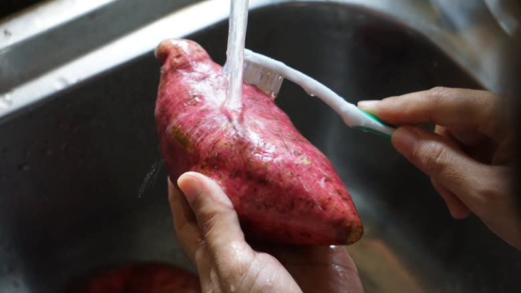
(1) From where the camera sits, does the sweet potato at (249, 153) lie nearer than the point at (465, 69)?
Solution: yep
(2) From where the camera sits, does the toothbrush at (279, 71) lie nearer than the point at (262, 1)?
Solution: yep
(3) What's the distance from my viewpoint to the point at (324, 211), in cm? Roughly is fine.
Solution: 35cm
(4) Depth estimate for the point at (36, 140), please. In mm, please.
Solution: 437mm
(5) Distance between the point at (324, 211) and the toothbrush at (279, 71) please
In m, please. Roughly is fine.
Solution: 0.10m
